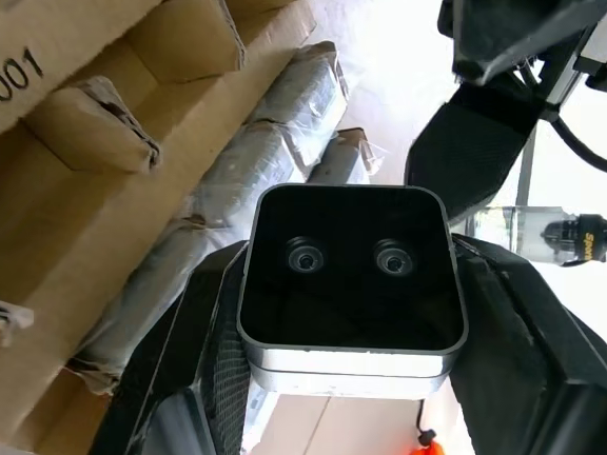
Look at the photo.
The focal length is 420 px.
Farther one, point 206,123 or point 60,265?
point 206,123
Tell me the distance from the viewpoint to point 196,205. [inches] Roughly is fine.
5
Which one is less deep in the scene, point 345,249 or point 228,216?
point 345,249
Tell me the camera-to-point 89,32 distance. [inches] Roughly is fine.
4
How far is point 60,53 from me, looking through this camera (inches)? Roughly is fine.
4
